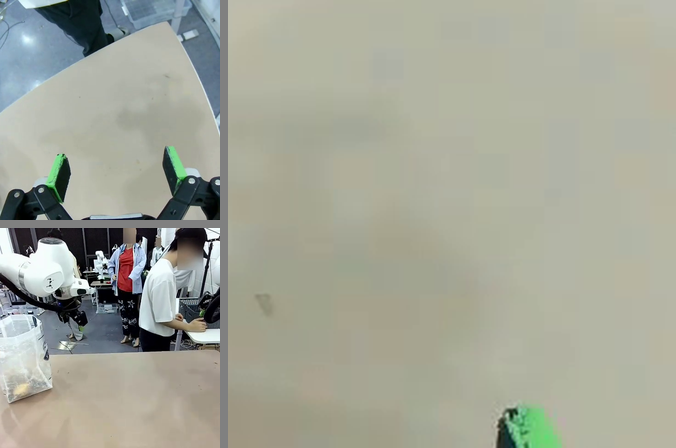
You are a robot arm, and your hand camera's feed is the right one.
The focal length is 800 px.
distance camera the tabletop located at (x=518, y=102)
40 cm
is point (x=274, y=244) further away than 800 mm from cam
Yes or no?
no
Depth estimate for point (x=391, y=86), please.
40 cm
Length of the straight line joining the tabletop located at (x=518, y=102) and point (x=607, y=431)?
18 cm
